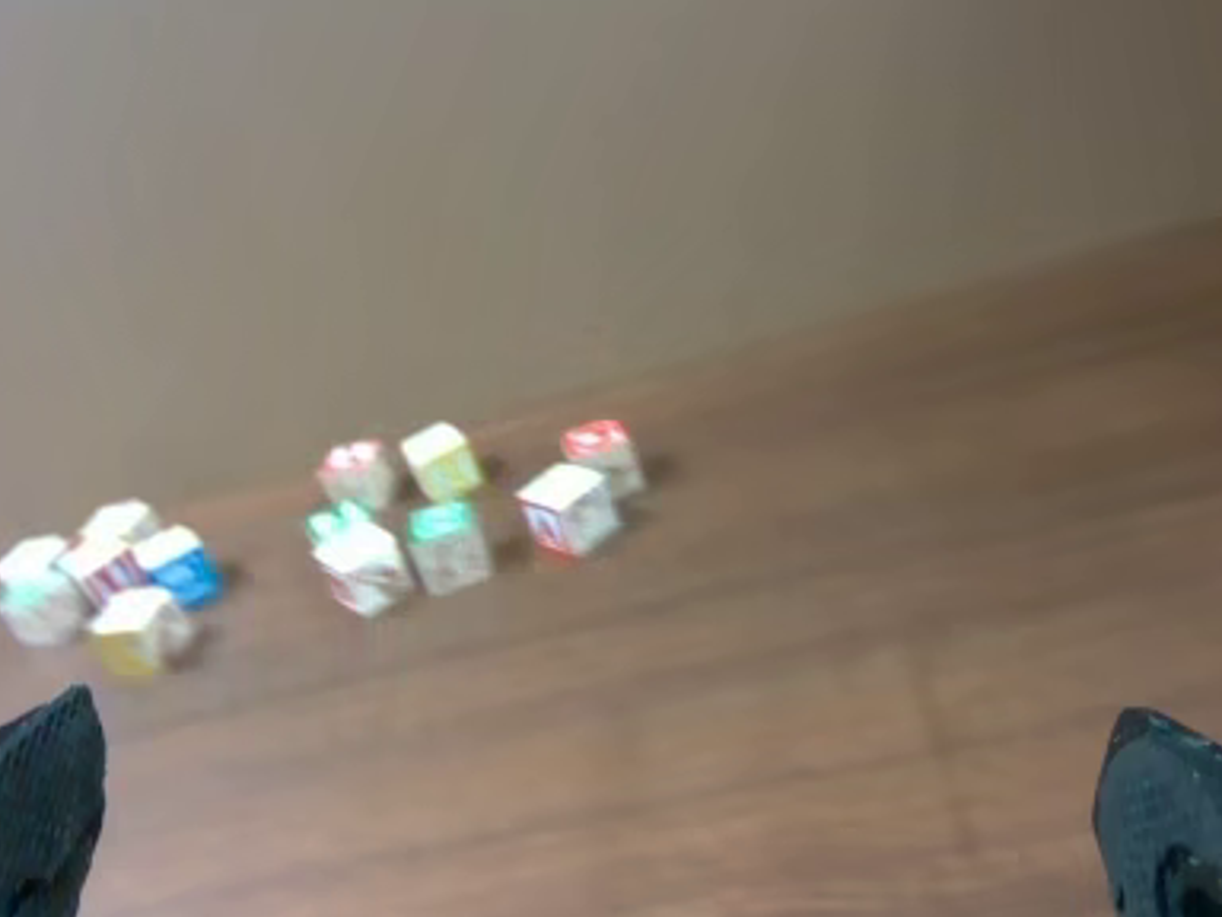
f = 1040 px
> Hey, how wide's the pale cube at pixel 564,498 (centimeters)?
approx. 4.1 centimeters
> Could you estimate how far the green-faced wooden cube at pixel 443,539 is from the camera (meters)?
approx. 0.477 meters
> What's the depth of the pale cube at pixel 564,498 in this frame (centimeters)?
approx. 47.3 centimeters
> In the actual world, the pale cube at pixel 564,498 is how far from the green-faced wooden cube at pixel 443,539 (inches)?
approx. 2.3 inches
